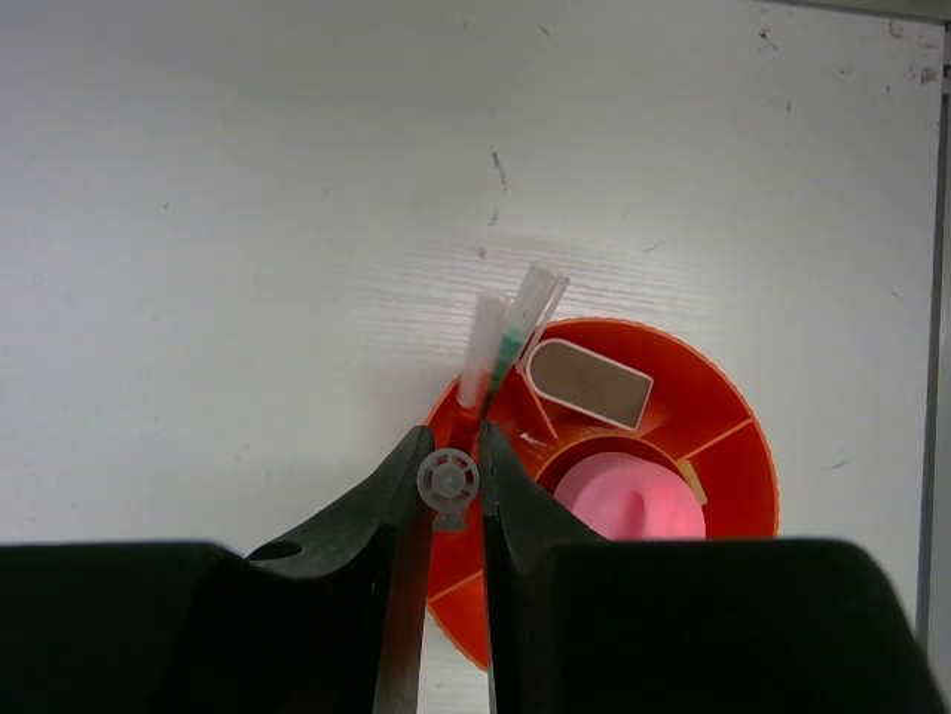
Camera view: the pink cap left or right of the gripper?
right
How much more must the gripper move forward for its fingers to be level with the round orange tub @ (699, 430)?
5.2 cm
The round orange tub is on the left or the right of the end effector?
right
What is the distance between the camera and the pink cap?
16.8 cm
